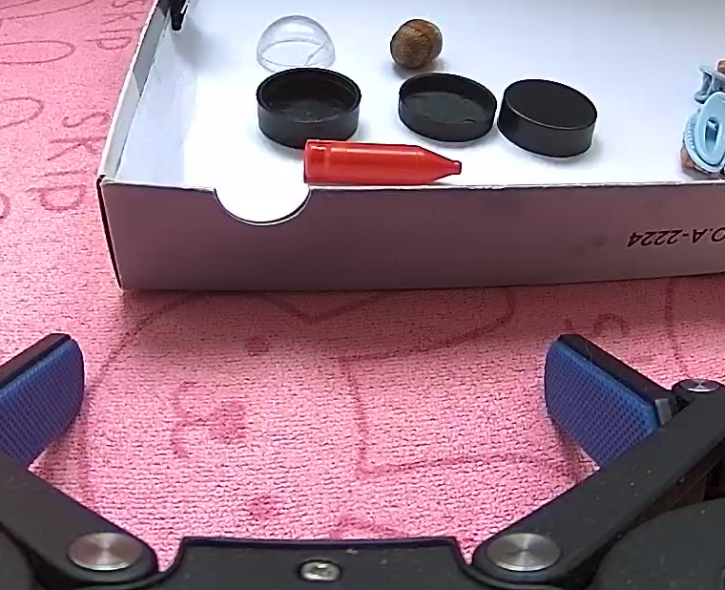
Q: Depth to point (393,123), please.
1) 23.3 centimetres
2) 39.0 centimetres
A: 1
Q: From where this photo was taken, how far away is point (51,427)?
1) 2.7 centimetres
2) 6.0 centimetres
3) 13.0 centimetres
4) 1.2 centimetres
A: 3
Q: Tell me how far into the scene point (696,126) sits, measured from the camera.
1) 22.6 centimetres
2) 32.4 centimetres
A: 1
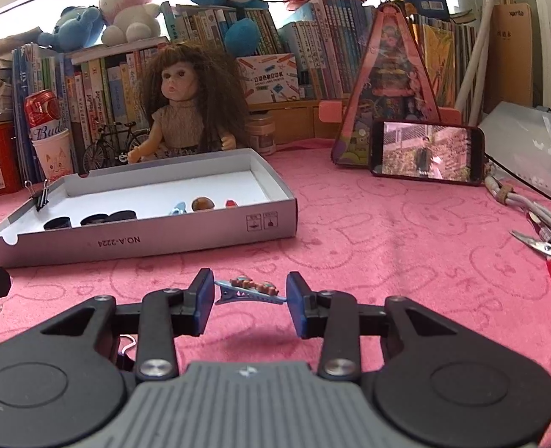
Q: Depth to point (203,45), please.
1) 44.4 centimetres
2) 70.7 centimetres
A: 1
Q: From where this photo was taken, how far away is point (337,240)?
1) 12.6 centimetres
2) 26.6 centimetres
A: 2
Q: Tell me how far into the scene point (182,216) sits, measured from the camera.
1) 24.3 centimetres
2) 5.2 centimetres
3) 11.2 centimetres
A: 1
